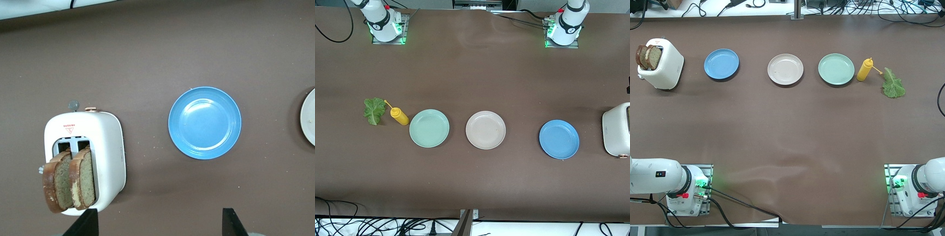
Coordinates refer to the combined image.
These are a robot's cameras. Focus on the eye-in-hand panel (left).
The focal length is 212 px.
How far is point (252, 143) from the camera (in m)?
0.604
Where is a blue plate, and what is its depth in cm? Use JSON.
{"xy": [204, 122], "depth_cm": 59.1}
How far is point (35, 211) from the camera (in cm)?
61.0
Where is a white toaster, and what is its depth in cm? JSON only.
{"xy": [107, 147], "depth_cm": 45.3}
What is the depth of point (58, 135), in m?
0.434
